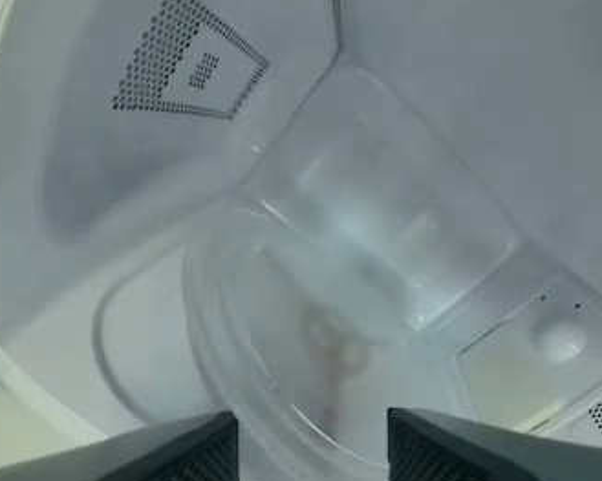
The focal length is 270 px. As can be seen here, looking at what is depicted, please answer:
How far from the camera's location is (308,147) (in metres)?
0.272

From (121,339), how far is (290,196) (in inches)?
8.65

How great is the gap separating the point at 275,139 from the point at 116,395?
0.814ft

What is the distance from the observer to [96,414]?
7.5 centimetres

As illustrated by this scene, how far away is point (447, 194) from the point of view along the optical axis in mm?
250

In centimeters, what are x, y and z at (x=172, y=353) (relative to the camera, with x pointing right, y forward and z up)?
(-6.0, 11.5, -5.1)

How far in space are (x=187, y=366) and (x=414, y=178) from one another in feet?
0.805

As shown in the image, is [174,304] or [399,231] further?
[399,231]

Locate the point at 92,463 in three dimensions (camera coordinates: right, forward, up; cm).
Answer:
(-5.1, 4.4, -5.0)

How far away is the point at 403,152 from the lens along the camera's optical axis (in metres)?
0.250

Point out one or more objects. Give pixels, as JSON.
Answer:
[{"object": "clear glass turntable plate", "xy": [321, 341]}]

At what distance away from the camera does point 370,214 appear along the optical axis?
0.284m

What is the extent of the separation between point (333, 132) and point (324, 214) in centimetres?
8.4

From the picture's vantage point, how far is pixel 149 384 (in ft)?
0.317

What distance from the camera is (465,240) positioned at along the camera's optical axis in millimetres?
259

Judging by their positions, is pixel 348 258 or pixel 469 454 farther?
pixel 348 258

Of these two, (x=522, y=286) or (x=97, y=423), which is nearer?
(x=97, y=423)

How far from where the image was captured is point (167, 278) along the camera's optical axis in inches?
5.67
